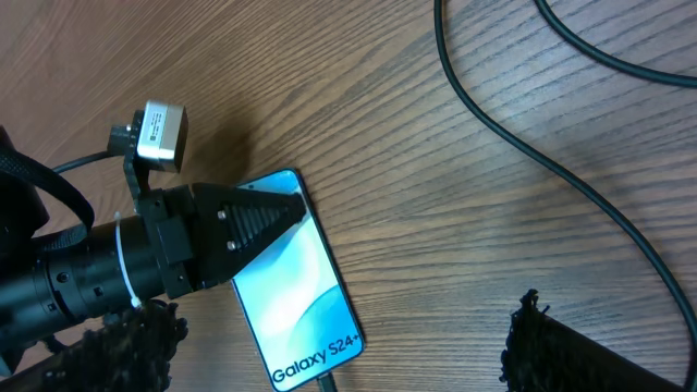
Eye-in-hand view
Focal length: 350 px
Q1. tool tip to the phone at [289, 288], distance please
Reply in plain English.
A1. The Euclidean distance from the gripper fingertips to the phone at [289, 288] is 0.191 meters.

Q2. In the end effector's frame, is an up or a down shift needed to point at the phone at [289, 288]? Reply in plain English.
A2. In the end effector's frame, the vertical direction toward the phone at [289, 288] is down.

